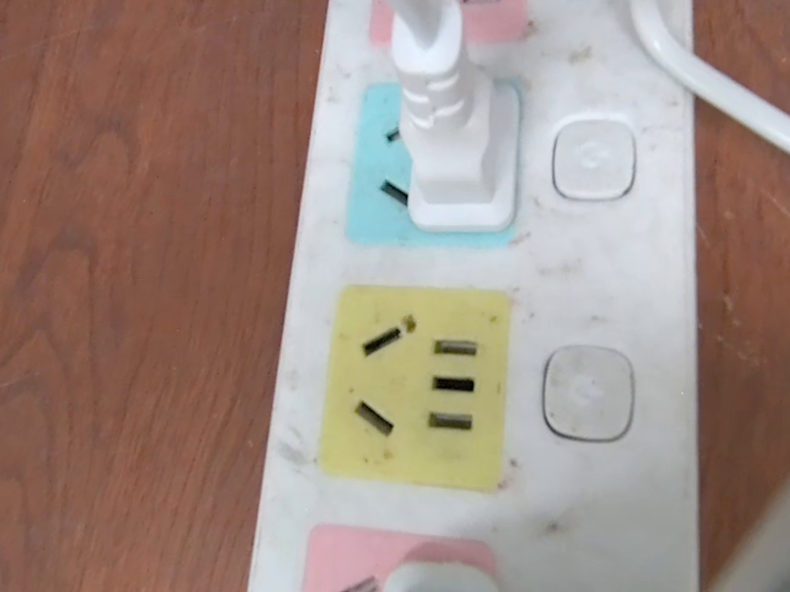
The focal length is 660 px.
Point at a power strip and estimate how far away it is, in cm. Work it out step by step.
Pixel: (482, 416)
Endpoints: (290, 290), (695, 346)
Size in pixels = sqrt((695 - 290)^2 + (346 - 290)^2) = 409 px
Real size ≈ 7.8 cm
Depth = focal length * real size / size in pixels = 660 * 7.8 / 409 = 12.6 cm
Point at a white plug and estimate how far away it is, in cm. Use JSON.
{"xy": [456, 110], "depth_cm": 11.2}
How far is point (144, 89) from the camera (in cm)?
18.8
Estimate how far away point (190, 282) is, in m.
0.169
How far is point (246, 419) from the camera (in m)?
0.157
